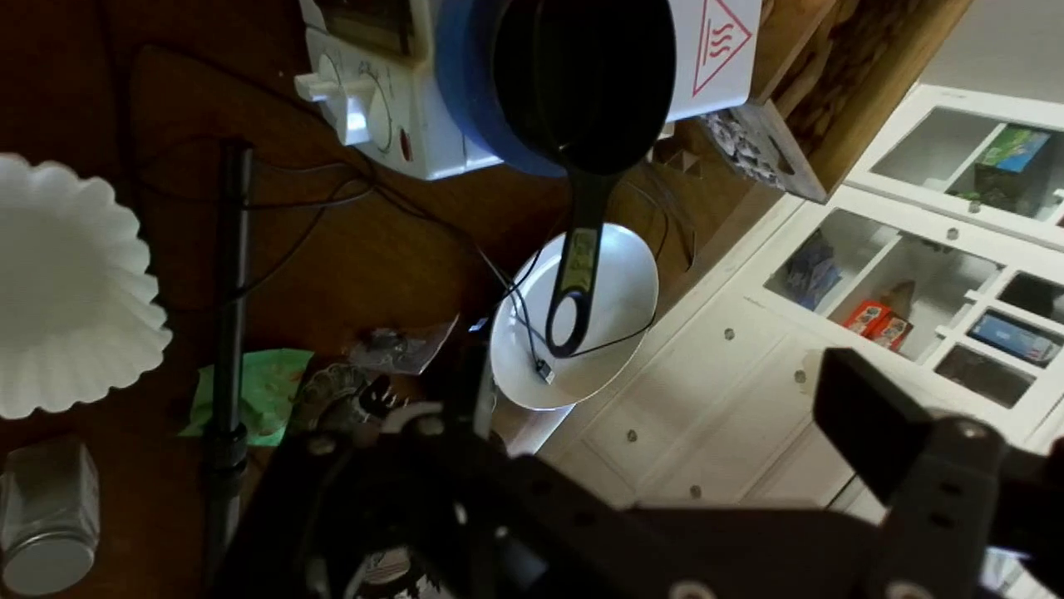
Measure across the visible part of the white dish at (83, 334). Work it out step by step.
Actual span ≈ 13.9 cm
Opposite edges: (86, 180), (86, 402)
Span in the image = 402 − 180 = 222 px
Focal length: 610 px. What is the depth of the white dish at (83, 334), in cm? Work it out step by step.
Depth = focal length × actual span / span in the image = 610 × 13.9 / 222 = 38.2 cm
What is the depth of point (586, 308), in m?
0.272
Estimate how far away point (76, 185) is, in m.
0.342
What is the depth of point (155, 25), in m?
0.368
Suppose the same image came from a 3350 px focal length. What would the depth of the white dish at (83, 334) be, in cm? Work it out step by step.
Depth = focal length × actual span / span in the image = 3350 × 13.9 / 222 = 209.8 cm
